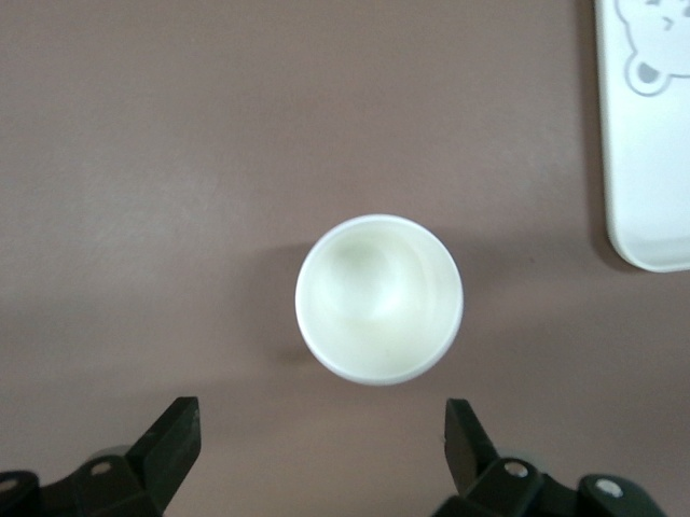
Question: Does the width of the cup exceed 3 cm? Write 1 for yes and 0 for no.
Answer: 1

